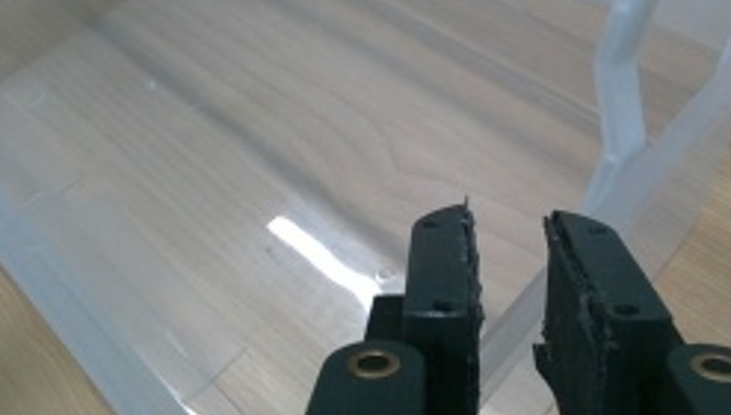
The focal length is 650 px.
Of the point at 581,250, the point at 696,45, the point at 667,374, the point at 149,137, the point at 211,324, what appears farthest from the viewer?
the point at 149,137

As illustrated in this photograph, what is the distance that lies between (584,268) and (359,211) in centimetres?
17.4

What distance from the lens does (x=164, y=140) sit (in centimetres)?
30.0

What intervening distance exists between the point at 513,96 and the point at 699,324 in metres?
0.123

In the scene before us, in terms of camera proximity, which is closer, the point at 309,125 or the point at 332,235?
the point at 332,235

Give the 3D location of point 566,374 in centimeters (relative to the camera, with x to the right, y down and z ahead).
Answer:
(2.8, 2.3, 8.5)

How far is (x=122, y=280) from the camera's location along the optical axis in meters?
0.260

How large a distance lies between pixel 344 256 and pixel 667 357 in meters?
0.181

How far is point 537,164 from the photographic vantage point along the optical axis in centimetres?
24.9

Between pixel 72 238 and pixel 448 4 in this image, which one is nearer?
pixel 72 238

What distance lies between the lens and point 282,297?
9.45 inches

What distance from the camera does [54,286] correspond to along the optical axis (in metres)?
0.137

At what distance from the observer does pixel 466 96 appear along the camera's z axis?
278 millimetres

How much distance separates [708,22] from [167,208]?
24.0 cm

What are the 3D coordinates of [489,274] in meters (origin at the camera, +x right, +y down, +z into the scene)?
(0.045, 0.024, 0.226)

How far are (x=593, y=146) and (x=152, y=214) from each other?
0.181m

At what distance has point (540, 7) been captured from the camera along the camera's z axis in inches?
11.90

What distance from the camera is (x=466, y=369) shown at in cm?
7.7

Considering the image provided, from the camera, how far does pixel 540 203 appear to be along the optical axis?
23.9 cm

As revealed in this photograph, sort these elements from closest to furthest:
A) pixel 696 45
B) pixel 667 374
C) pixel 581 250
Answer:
pixel 667 374 → pixel 581 250 → pixel 696 45

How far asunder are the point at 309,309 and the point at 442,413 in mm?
159

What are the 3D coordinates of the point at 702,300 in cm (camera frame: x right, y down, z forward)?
(11.3, 3.1, 20.2)
